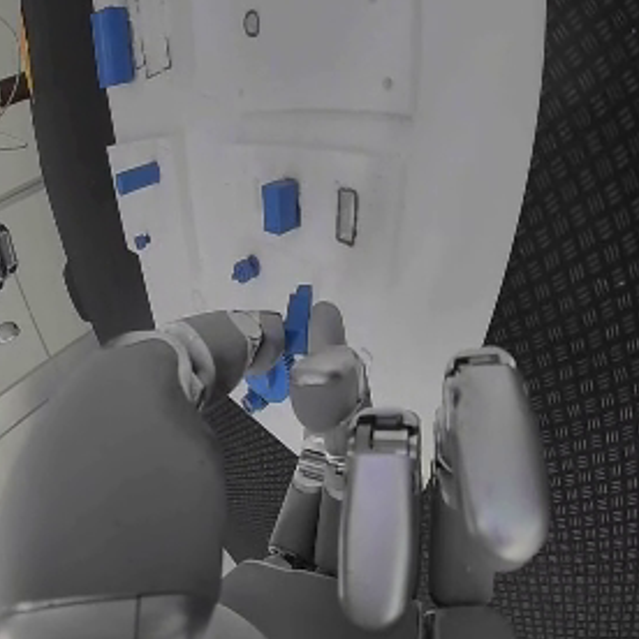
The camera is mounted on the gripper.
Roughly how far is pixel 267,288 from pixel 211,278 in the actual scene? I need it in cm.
7.0

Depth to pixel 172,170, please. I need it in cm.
21.7

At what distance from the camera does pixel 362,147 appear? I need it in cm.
13.8

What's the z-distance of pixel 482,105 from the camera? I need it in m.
0.102

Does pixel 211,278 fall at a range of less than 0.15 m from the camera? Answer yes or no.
no

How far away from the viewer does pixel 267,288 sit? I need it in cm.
21.7

